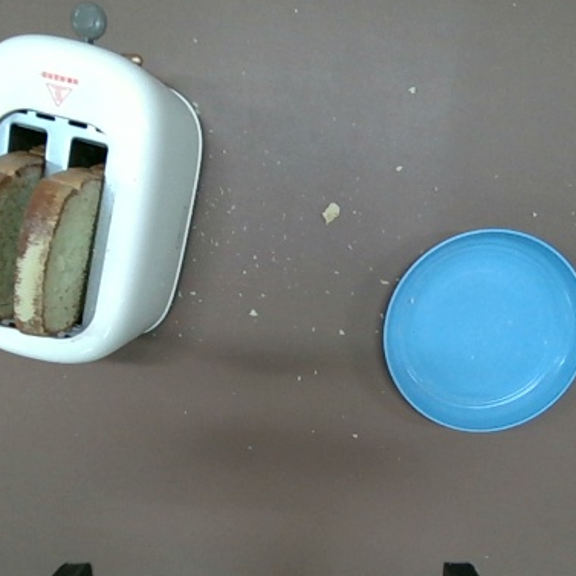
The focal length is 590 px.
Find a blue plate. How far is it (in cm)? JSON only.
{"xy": [486, 330], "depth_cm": 58.4}
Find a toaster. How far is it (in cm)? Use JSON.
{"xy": [142, 193], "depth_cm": 40.7}
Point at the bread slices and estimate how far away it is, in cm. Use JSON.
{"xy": [25, 246], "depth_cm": 34.1}
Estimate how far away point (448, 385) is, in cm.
59.6
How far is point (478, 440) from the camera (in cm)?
61.6
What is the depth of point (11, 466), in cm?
62.3
